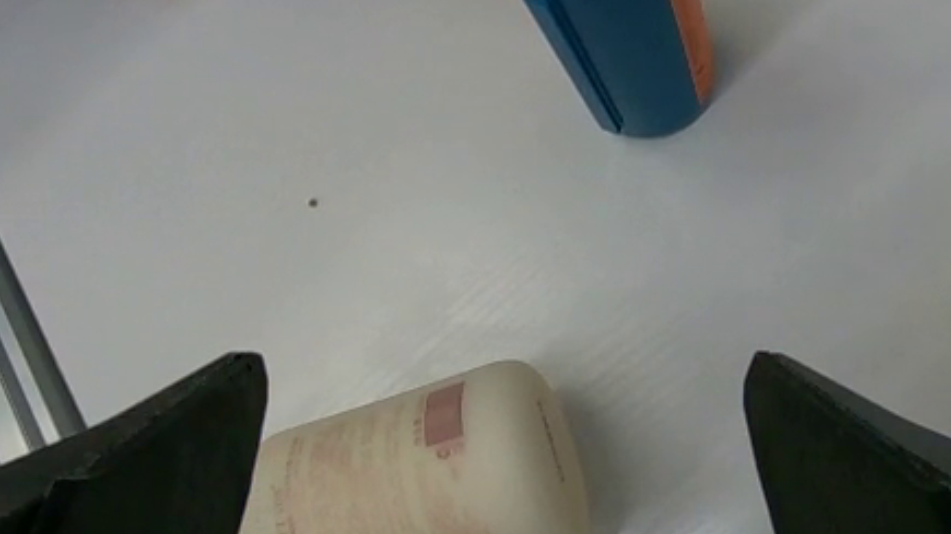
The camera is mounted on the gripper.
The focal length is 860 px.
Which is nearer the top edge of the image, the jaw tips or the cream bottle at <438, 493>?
the jaw tips
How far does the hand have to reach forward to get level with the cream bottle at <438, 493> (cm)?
4.2 centimeters
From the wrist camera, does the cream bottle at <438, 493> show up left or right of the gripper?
left
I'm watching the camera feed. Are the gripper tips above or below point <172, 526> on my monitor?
above
